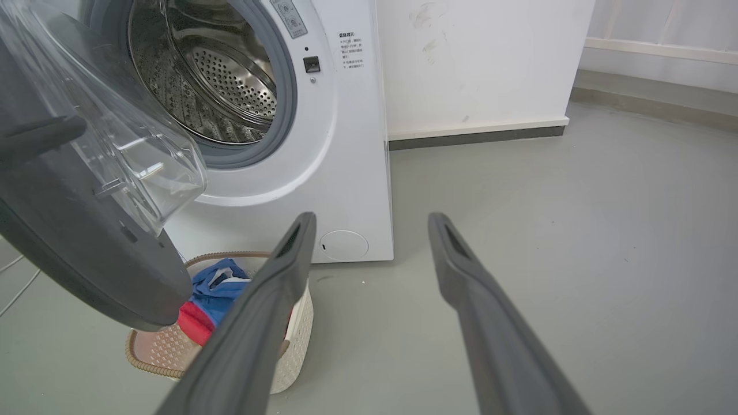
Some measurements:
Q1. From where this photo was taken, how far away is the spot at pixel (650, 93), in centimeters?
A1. Around 114.9 centimeters.

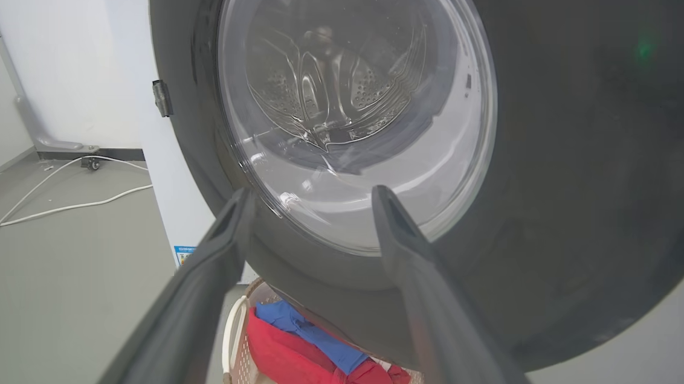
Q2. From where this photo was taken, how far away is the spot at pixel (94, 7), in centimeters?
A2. Around 75.7 centimeters.

